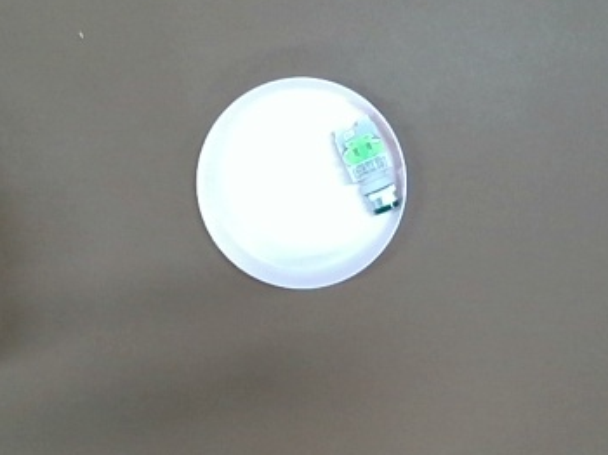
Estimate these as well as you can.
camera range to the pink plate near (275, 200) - 60.7 cm
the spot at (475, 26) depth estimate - 58.5 cm
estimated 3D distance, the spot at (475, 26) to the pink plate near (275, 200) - 22.9 cm
